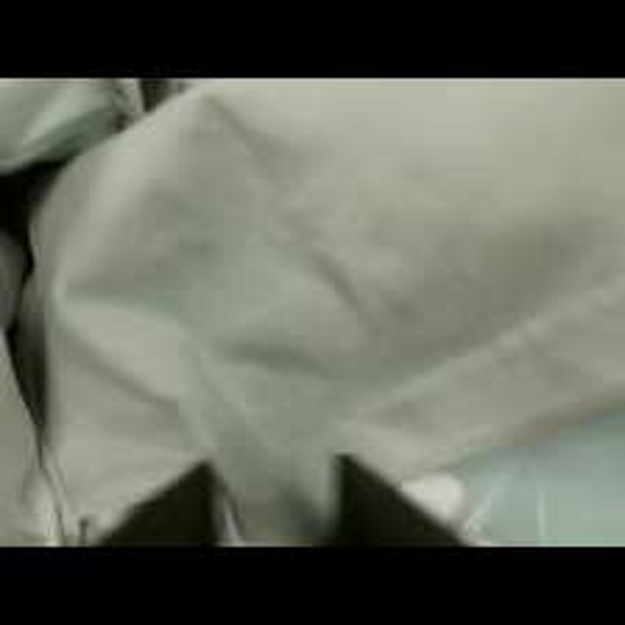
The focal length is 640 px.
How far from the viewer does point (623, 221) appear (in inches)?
5.52

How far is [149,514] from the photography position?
0.469 feet

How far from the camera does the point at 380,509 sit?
5.92 inches

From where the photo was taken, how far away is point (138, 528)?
13.7 cm
